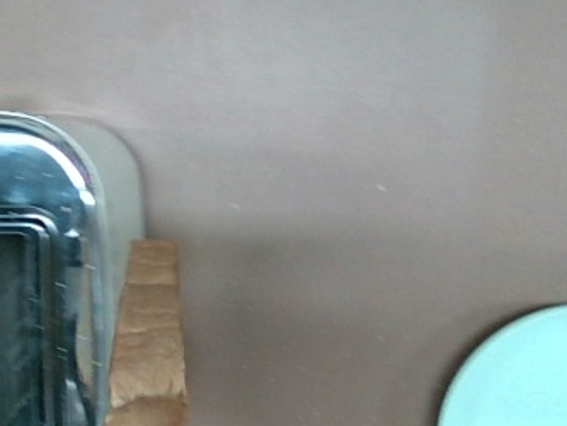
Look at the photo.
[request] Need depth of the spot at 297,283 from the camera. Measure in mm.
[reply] Depth: 496 mm.
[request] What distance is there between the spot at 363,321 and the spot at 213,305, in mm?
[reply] Roughly 112 mm in a straight line.
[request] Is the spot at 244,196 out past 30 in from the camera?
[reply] nope
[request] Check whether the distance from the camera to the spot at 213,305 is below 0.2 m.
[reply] nope
